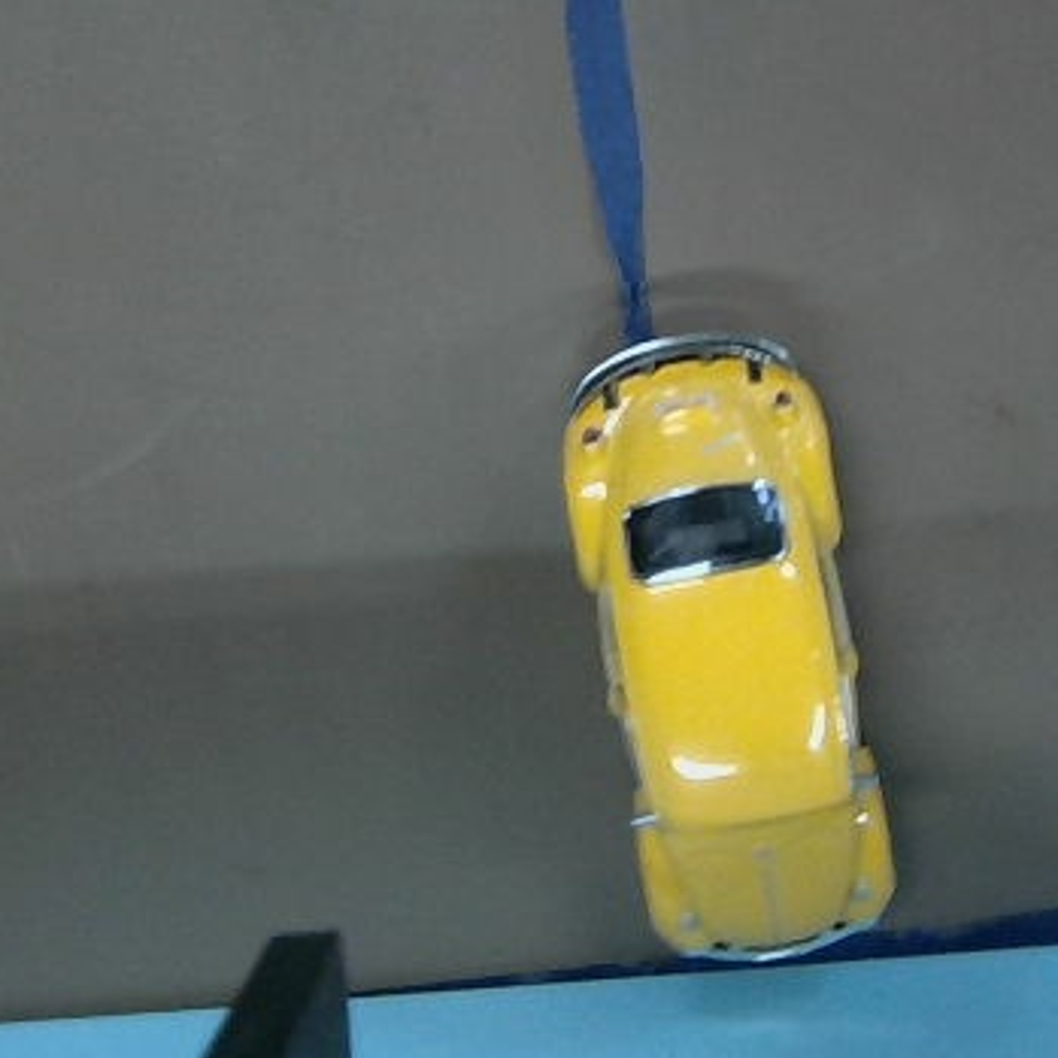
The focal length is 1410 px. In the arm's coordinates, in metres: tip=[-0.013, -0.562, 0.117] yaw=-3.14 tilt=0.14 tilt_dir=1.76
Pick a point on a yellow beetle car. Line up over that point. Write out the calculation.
Yellow beetle car: pixel (704, 519)
Going straight down, the gripper lands at: (718, 674)
Error right in the image ≈ -0.002 m
Error up in the image ≈ 0.026 m
Image right, in the arm's axes = (cos(yaw), sin(yaw)) = (cos(-3.14), sin(-3.14)) = (-1.000, -0.002)
Image up, in the arm's axes = (-sin(yaw), cos(yaw)) = (0.002, -1.000)
Move = error right · image right + error up · image up = -0.002 · (-1.000, -0.002) + 0.026 · (0.002, -1.000) = (0.002, -0.026) m
New position = tip + move = (-0.013, -0.562) + (0.002, -0.026) = (-0.011, -0.588) m
Distance to move = √(0.002² + (-0.026)²) = 0.026 m
Lined up already (within 0.02 m)? 0.026 ≥ 0.02, so no
